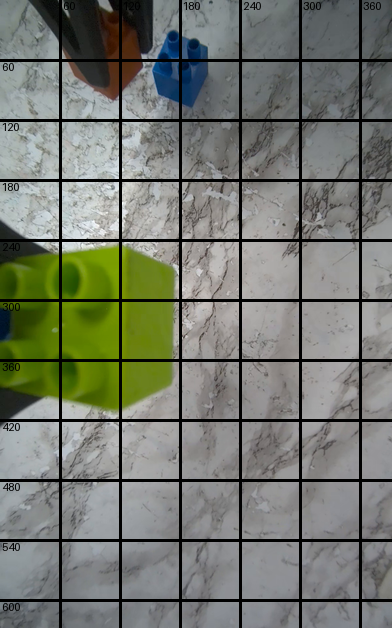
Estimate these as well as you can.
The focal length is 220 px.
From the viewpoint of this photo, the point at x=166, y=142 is nineteen centimetres away.
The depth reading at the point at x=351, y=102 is eighteen centimetres.
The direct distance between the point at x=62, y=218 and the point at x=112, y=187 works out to five centimetres.
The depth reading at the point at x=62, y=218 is twenty centimetres.
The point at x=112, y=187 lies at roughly twenty centimetres from the camera.
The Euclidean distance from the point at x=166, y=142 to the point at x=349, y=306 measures twenty-one centimetres.
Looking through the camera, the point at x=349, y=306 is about nineteen centimetres away.
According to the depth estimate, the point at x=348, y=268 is nineteen centimetres from the camera.
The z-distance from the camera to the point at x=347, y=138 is eighteen centimetres.
